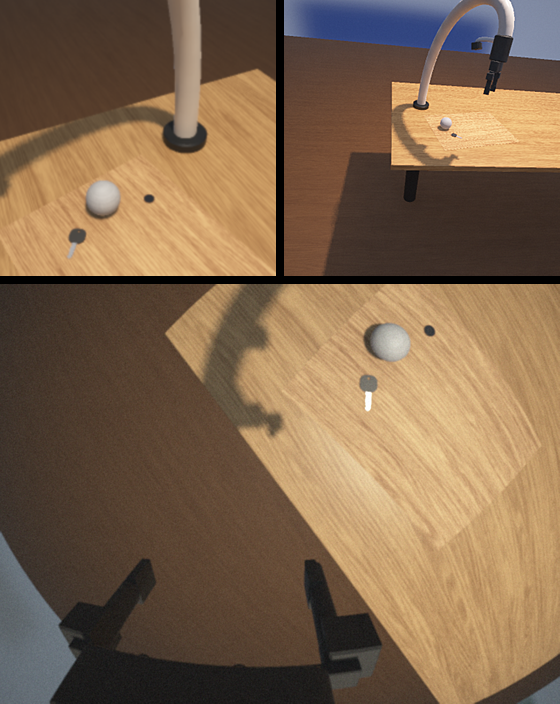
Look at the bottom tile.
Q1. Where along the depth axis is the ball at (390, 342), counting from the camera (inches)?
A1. About 10.9 inches from the camera.

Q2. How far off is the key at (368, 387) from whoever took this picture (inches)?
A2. It's roughly 13.8 inches from the lens.

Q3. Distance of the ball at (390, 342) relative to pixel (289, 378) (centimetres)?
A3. ~15.9 centimetres

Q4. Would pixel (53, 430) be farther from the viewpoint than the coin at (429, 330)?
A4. Yes

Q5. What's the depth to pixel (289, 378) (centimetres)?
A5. 37.2 centimetres from the camera.

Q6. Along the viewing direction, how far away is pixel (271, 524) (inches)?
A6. Looks like 52.3 inches.

